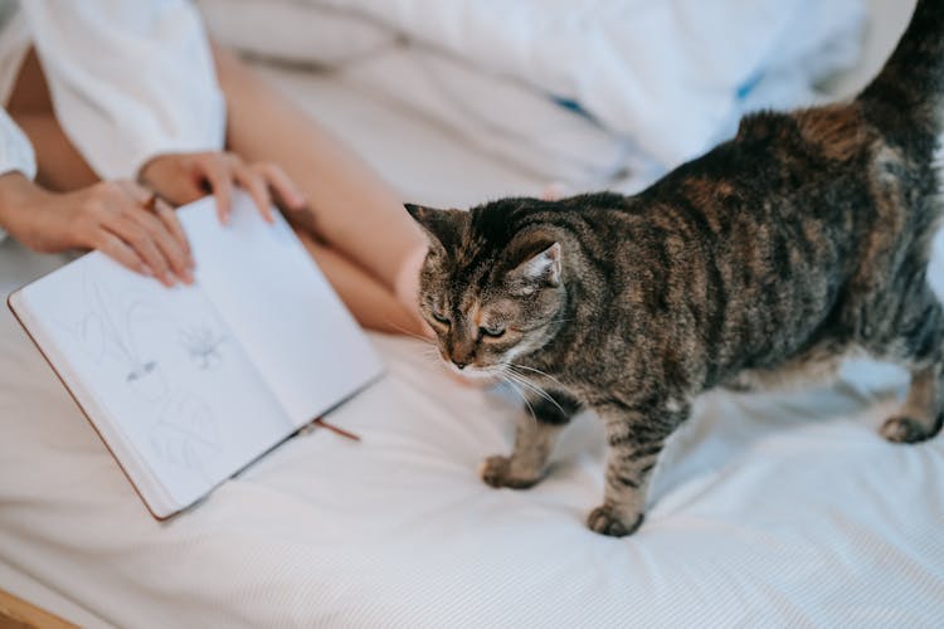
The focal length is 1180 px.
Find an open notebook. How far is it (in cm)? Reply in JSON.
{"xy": [200, 352], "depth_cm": 84.3}
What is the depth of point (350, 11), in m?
1.162
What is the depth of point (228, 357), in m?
0.854
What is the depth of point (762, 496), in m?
0.811
